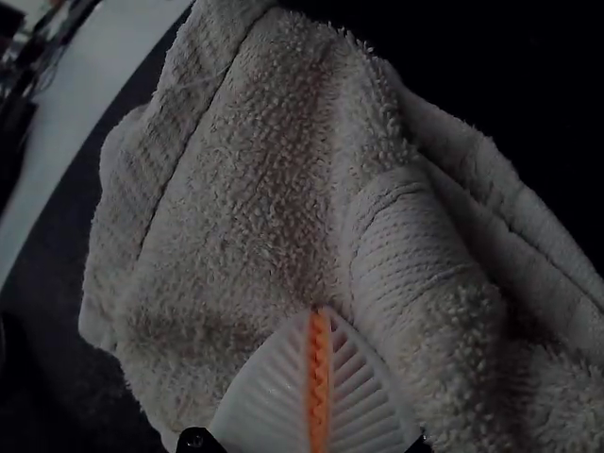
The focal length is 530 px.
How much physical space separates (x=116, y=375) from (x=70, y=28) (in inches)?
40.75

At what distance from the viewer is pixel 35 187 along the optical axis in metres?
0.485

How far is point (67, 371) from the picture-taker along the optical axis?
0.230 m

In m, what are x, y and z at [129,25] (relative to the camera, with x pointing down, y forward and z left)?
(-0.227, 0.489, 0.193)

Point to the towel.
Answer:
(255, 190)

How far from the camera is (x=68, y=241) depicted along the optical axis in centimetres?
29.5

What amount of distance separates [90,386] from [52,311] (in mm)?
86

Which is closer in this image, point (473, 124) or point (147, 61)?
point (473, 124)

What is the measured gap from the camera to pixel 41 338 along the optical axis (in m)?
0.272

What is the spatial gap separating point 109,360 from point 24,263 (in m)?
0.209

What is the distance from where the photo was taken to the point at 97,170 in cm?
30.9

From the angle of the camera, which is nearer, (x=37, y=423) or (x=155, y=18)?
(x=37, y=423)

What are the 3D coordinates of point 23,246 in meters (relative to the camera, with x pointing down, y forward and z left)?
(0.009, 0.376, 0.240)

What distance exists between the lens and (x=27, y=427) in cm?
24.5

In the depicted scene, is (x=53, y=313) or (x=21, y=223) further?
(x=21, y=223)

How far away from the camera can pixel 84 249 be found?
270 mm

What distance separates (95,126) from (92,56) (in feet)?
0.908

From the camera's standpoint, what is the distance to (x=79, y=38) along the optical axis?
76.8 cm
